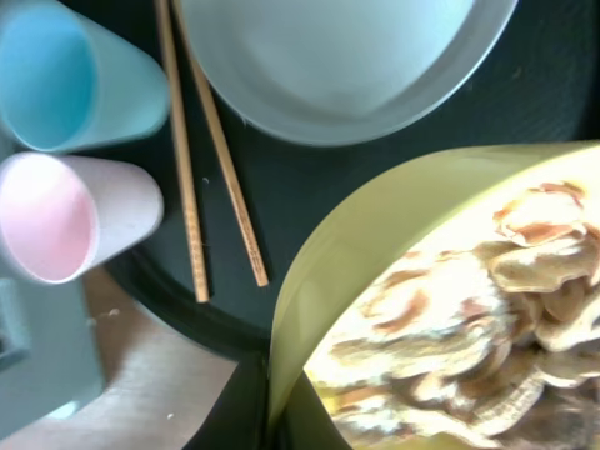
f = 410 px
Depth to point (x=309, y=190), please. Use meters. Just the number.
0.26
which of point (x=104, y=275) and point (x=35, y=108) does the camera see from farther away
point (x=104, y=275)
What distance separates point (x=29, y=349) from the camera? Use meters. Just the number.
0.28
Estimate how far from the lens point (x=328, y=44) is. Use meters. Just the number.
0.24
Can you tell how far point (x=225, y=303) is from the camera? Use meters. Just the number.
0.29
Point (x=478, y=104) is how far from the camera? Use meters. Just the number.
0.23
